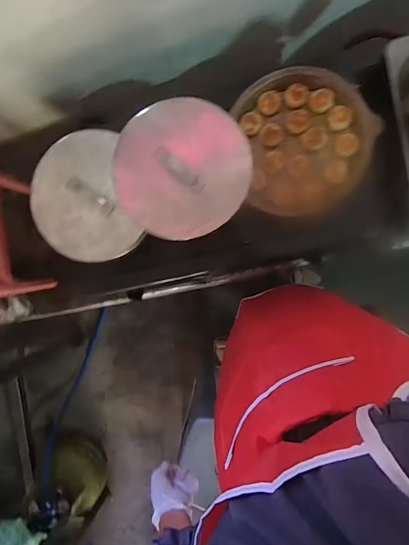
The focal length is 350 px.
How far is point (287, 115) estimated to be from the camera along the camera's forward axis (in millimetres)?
677

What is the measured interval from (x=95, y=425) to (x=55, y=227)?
957mm

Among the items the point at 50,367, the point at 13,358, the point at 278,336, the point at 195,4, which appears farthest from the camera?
the point at 50,367

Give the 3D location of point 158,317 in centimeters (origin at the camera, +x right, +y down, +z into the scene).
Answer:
(-18.4, 18.0, 135.6)

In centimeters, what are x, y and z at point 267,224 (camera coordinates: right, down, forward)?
(16.3, -12.6, 93.3)

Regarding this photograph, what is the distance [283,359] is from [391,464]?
301 millimetres

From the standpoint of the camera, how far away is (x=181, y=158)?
631 mm

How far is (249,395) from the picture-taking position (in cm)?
49.9

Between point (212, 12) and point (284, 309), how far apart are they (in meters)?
0.740

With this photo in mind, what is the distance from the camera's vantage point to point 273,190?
68.6 centimetres

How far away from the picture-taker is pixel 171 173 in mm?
634

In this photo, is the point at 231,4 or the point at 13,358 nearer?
the point at 231,4

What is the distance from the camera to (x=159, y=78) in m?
0.886

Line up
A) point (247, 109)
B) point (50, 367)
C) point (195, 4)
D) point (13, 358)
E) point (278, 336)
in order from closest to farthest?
point (278, 336), point (247, 109), point (195, 4), point (13, 358), point (50, 367)

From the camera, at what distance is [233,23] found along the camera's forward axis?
2.971 feet

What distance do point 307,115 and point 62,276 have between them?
2.888ft

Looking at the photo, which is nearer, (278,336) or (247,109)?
(278,336)

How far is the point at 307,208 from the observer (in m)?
0.688

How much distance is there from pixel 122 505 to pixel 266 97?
1.509 meters

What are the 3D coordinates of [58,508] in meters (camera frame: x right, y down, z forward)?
(-0.500, 0.809, 1.142)

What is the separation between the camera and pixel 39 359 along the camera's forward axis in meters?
1.307

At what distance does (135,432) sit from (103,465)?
164 mm

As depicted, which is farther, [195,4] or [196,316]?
[196,316]
